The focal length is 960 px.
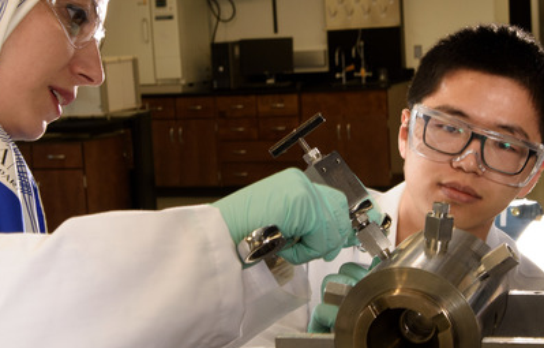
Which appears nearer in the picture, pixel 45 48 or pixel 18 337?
pixel 18 337

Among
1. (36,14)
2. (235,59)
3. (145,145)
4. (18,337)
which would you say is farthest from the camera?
(235,59)

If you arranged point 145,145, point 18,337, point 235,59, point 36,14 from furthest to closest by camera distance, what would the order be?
1. point 235,59
2. point 145,145
3. point 36,14
4. point 18,337

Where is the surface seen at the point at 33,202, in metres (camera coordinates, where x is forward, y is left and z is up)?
(1.35, 0.33, -0.04)

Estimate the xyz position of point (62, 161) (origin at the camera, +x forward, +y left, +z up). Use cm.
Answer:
(659, 144, 8)

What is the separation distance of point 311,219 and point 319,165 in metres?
0.05

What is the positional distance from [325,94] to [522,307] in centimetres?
688

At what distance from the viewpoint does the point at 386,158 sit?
7.80 m

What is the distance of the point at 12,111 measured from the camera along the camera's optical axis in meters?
1.29

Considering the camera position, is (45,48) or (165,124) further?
(165,124)

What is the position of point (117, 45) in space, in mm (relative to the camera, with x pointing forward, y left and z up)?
(8931, 1437, 1196)

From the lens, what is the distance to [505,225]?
2.89m

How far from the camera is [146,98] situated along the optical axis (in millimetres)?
8594

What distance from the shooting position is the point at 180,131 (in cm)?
847

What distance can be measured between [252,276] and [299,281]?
18 cm

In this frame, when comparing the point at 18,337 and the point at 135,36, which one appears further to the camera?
the point at 135,36

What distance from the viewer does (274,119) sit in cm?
816

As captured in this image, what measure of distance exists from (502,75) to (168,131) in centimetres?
701

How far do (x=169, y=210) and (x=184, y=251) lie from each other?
0.05 metres

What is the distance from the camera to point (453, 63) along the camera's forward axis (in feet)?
5.49

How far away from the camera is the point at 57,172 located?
662 cm

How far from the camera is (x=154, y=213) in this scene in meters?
0.91

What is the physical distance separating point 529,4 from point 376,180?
13.6ft
